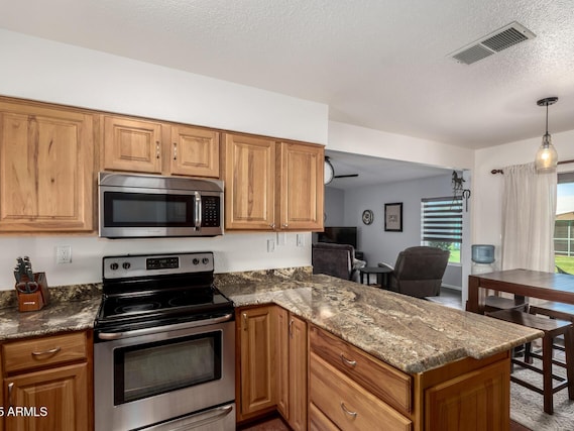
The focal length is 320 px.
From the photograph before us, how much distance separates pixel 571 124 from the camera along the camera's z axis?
3.24 m

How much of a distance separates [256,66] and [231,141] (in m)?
0.57

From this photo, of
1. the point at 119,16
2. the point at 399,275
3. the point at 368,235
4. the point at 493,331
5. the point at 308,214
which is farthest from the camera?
the point at 368,235

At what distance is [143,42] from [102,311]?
164cm

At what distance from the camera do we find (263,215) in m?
2.52

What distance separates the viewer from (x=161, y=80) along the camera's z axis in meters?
2.29

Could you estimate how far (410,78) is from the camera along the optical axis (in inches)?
90.7

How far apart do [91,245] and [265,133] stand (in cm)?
152

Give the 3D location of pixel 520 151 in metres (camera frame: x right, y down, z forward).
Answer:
(3.00, -0.82, 3.94)

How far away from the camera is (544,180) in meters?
3.59

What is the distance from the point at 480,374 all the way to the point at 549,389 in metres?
1.58

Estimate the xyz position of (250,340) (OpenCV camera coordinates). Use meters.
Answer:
(-0.24, 0.85, 2.14)

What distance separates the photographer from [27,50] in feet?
6.40

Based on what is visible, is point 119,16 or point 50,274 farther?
point 50,274

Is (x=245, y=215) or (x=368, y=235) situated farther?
(x=368, y=235)

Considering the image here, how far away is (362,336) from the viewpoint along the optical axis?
1.43m

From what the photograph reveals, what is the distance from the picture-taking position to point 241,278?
2.73m

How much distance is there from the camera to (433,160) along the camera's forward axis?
408cm

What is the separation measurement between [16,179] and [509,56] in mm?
3060

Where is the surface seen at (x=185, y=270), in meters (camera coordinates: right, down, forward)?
(-0.76, 0.41, 2.39)

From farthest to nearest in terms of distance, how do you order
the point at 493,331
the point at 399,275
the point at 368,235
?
the point at 368,235 → the point at 399,275 → the point at 493,331

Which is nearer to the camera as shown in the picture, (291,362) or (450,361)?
(450,361)

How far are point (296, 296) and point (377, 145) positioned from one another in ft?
7.25
